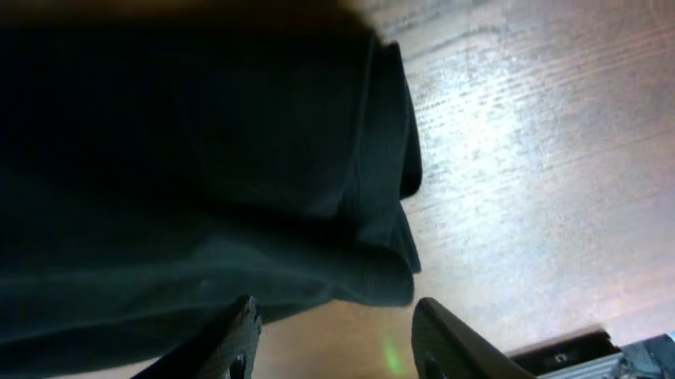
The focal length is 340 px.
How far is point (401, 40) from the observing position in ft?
0.368

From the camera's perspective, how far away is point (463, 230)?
18.2 centimetres

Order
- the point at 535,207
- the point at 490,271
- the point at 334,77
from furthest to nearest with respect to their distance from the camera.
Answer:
the point at 490,271, the point at 535,207, the point at 334,77

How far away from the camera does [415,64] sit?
0.388 ft

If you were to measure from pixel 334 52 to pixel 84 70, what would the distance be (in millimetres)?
72

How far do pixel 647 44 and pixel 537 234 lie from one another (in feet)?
0.345

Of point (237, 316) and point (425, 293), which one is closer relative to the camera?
point (237, 316)

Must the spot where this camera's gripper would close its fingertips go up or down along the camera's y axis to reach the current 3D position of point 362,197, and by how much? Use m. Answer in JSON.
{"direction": "up", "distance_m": 0.031}

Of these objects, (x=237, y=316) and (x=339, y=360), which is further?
(x=339, y=360)

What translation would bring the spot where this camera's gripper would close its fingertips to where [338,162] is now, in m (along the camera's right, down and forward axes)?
(0.001, -0.043, 0.020)

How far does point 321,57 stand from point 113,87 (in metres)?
0.061

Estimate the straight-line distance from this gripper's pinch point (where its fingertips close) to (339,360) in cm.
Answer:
18.7

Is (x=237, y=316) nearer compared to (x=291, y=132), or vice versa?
(x=237, y=316)

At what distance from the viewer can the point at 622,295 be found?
271mm

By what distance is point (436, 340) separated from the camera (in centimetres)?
7.8

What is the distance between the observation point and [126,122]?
0.103 meters

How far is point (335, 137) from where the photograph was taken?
111 mm

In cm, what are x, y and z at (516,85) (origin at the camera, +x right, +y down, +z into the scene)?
(7.0, -3.9, 13.1)

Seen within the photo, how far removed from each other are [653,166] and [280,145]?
194 millimetres

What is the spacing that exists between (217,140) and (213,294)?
3.08 inches

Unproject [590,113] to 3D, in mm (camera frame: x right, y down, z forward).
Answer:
(110, -32, 145)

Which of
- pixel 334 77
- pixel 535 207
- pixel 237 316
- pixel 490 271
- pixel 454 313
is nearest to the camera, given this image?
pixel 237 316

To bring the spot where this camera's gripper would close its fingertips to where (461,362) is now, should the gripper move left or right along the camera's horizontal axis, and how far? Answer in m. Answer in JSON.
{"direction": "right", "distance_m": 0.024}

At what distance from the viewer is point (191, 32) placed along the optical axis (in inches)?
3.90

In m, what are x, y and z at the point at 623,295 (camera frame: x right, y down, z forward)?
(0.232, 0.086, 0.272)

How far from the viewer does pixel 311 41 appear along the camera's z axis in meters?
0.104
